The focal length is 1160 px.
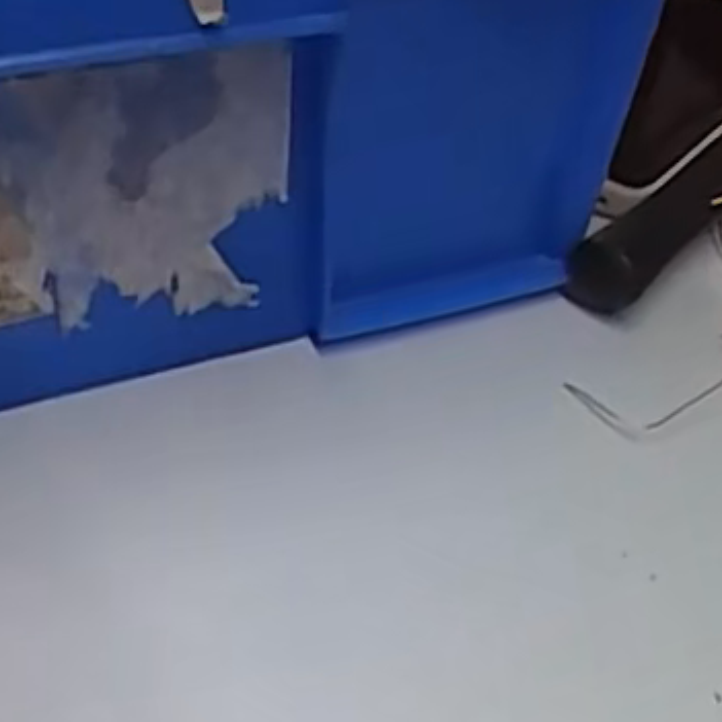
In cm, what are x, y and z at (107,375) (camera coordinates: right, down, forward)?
(-6.7, 0.4, 31.0)

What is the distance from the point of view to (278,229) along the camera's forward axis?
297 millimetres

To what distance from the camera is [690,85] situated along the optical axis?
1.764 ft

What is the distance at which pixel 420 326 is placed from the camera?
337mm

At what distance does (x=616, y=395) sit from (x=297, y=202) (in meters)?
0.105

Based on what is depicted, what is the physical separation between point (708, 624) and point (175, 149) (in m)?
0.165

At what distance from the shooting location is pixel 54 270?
275 millimetres

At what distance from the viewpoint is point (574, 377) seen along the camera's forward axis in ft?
1.068

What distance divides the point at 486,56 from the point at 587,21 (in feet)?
0.096

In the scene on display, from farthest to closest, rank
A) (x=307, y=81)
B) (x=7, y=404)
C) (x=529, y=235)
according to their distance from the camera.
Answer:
(x=529, y=235), (x=7, y=404), (x=307, y=81)

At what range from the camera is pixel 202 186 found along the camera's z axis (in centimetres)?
27.6

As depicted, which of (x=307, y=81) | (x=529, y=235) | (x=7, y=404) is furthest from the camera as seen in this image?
(x=529, y=235)

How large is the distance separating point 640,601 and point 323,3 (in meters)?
0.154

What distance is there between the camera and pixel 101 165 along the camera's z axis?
259 millimetres

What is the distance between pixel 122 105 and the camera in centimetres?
25.0

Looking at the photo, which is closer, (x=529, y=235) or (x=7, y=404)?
(x=7, y=404)

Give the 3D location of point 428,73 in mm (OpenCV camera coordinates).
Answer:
(16, -68, 272)

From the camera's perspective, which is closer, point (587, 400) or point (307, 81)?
point (307, 81)

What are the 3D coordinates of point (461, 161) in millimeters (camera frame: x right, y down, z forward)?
(27, -53, 307)

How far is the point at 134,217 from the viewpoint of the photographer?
0.274 meters

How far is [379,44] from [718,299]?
0.517 ft

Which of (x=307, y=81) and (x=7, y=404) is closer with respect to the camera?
(x=307, y=81)

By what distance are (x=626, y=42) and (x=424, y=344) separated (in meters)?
0.099
